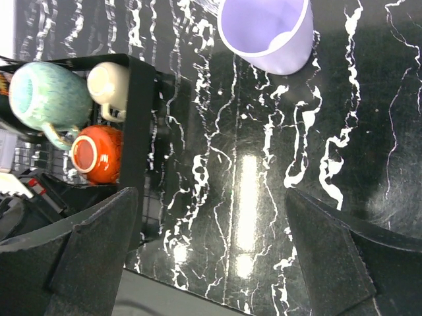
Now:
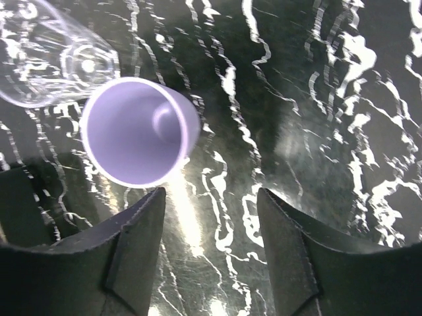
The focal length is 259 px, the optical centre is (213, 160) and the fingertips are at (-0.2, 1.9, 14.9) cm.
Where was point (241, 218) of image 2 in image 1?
[319, 159]
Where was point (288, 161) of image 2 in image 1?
[390, 110]
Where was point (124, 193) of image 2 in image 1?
[219, 109]
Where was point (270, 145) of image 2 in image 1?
[375, 90]
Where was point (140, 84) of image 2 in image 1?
out of view
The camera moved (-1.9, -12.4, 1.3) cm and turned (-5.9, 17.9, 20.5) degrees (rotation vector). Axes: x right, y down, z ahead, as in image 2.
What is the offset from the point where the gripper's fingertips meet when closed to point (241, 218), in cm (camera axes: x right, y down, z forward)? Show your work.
In image 1: (319, 159)
Lens distortion: small
With the camera's turn undone = (319, 159) rotated by (5.9, -17.9, -20.5) degrees = (224, 112)
Parallax in y = 112 − 218 = -106 px
Pixels from centre = 112 − 160 = -48 px
Depth = (focal length × move down − pixels from centre × move ahead) ÷ parallax = (259 × (-12.4) − (-48) × 1.3) ÷ (-106) = (-3211.6 − (-62.4)) ÷ (-106) = -3149.2 ÷ (-106) = 29.7 cm
Right of the camera = (x − centre x) × depth ÷ focal length = (241 − 213) × 29.7 ÷ 259 = 3.2 cm
Down from the camera = (y − centre y) × depth ÷ focal length = (218 − 160) × 29.7 ÷ 259 = 6.7 cm
Offset = (right, down, depth) − fingertips = (3.2, 6.7, 29.7) − (-0.2, 1.9, 14.9) = (3.4, 4.8, 14.8) cm
If I closed now, would that point be between the fingertips? no
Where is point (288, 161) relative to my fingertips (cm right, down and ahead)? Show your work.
In image 1: (390, 110)
Lens distortion: small
With the camera's turn undone = (390, 110) rotated by (5.9, -17.9, -20.5) degrees = (266, 50)
Parallax in y = 50 − 161 = -111 px
Pixels from centre = 50 − 160 = -110 px
Depth = (focal length × move down − pixels from centre × move ahead) ÷ parallax = (259 × (-12.4) − (-110) × 1.3) ÷ (-111) = (-3211.6 − (-143)) ÷ (-111) = -3068.6 ÷ (-111) = 27.6 cm
Right of the camera = (x − centre x) × depth ÷ focal length = (288 − 213) × 27.6 ÷ 259 = 8.0 cm
Down from the camera = (y − centre y) × depth ÷ focal length = (161 − 160) × 27.6 ÷ 259 = 0.1 cm
Offset = (right, down, depth) − fingertips = (8.0, 0.1, 27.6) − (-0.2, 1.9, 14.9) = (8.2, -1.8, 12.7) cm
If I closed now, would that point be between the fingertips? no
